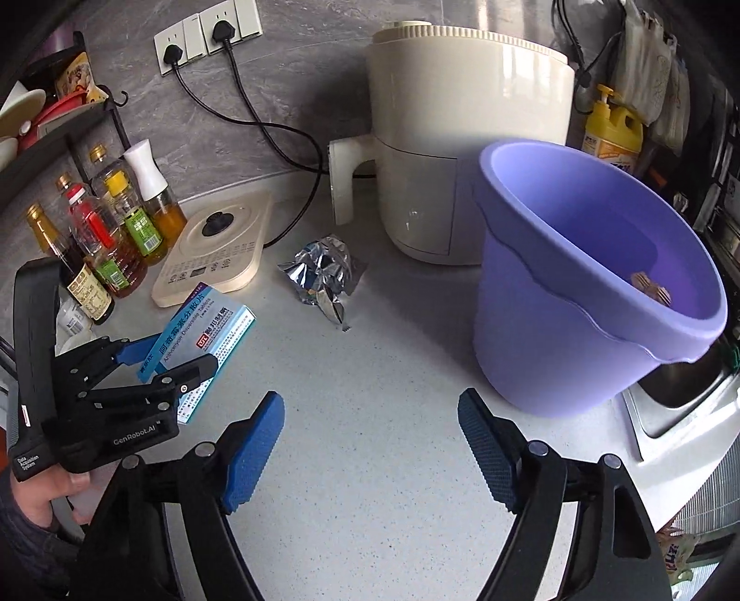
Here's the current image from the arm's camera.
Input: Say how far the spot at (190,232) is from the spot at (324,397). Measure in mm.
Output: 359
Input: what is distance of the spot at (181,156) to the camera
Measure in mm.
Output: 354
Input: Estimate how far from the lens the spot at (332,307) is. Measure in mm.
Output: 276
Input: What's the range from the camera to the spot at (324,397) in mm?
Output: 231
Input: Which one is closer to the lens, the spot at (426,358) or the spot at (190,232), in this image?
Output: spot at (426,358)
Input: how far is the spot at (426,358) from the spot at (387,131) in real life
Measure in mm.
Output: 210
